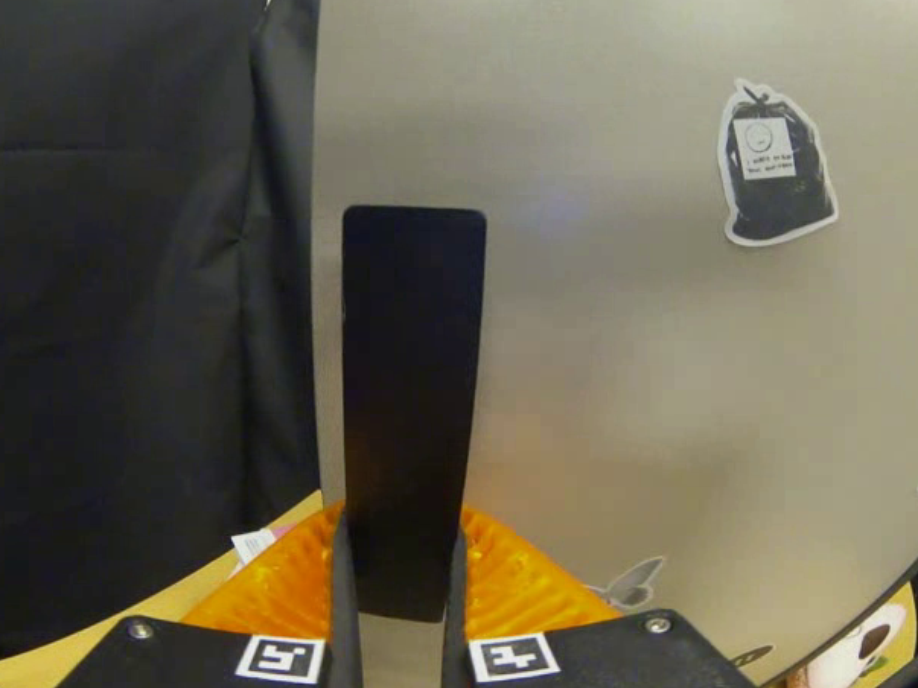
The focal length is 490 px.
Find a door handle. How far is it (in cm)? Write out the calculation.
Location: (411, 402)
Edge pixels: (343, 412), (472, 417)
Apparent span = √((472 − 343)² + (417 − 412)²) = 129 px
Physical span ≈ 3.3 cm
Depth = focal length × physical span / apparent span = 490 × 3.3 / 129 = 12.5 cm
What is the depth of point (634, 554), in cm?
13.3
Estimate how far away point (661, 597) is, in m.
0.132
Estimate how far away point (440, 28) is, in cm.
13.1
